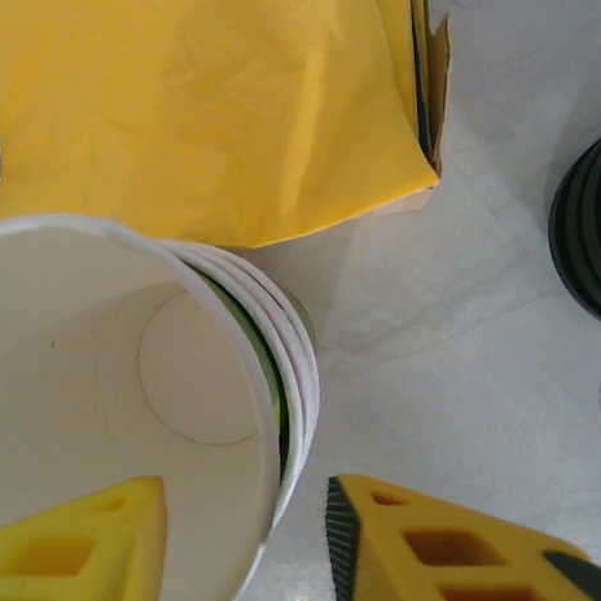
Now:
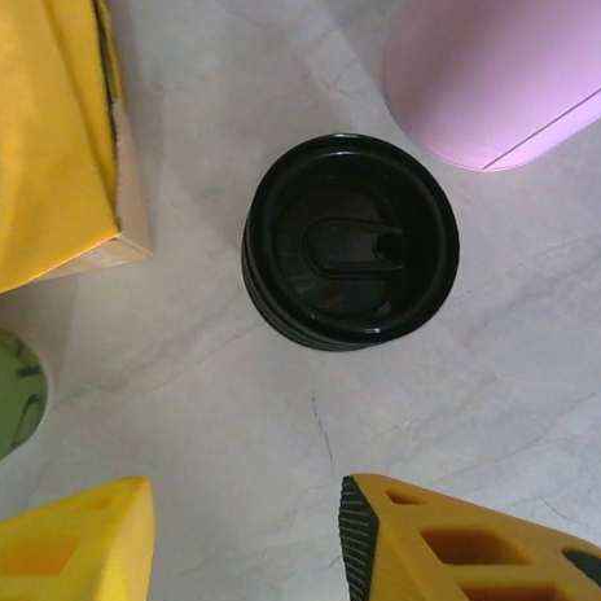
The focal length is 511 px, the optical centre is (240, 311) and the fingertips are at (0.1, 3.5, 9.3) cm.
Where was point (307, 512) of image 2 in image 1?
[572, 514]
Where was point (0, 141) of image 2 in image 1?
[301, 63]
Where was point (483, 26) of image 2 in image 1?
out of view
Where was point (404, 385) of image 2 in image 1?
out of view
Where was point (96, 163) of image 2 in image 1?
[399, 95]
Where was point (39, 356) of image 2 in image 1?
[298, 306]
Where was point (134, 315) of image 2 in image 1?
[390, 272]
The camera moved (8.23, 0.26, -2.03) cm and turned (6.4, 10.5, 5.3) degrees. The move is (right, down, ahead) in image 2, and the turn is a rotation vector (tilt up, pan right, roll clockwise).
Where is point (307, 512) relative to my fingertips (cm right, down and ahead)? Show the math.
Match in image 1: (572, 514)
Lens distortion: small
Without the rotation = (572, 514) rotated by (-6.4, -10.5, -5.3) degrees = (482, 533)
Disparity in x = 482 - 307 = 175 px
Pixels from centre = 482 - 240 = 242 px
Depth = (focal length * move right - pixels from centre * move ahead) / disparity = (511 * 8.23 - 242 * (-2.03)) / 175 = (4205.53 - (-491.26)) / 175 = 4696.79 / 175 = 26.8 cm
Right of the camera = (x - centre x) * depth / focal length = (307 - 240) * 26.8 / 511 = 3.5 cm
Down from the camera = (y - centre y) * depth / focal length = (512 - 311) * 26.8 / 511 = 10.5 cm
Offset = (right, down, depth) - fingertips = (3.5, 10.5, 26.8) - (0.1, 3.5, 9.3) = (3.4, 7.0, 17.5) cm
Would the fingertips close on that exact spot? no
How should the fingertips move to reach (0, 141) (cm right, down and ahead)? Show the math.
Match in image 1: (301, 63)
Lens distortion: small
Without the rotation = (301, 63) rotated by (-6.4, -10.5, -5.3) degrees = (187, 130)
Disparity in x = 187 - 0 = 187 px
Pixels from centre = 187 - 240 = -53 px
Depth = (focal length * move right - pixels from centre * move ahead) / disparity = (511 * 8.23 - (-53) * (-2.03)) / 187 = (4205.53 - 107.59) / 187 = 4097.94 / 187 = 21.9 cm
Right of the camera = (x - centre x) * depth / focal length = (0 - 240) * 21.9 / 511 = -10.3 cm
Down from the camera = (y - centre y) * depth / focal length = (141 - 311) * 21.9 / 511 = -7.3 cm
Offset = (right, down, depth) - fingertips = (-10.3, -7.3, 21.9) - (0.1, 3.5, 9.3) = (-10.4, -10.8, 12.6) cm
Would the fingertips close on that exact spot? no
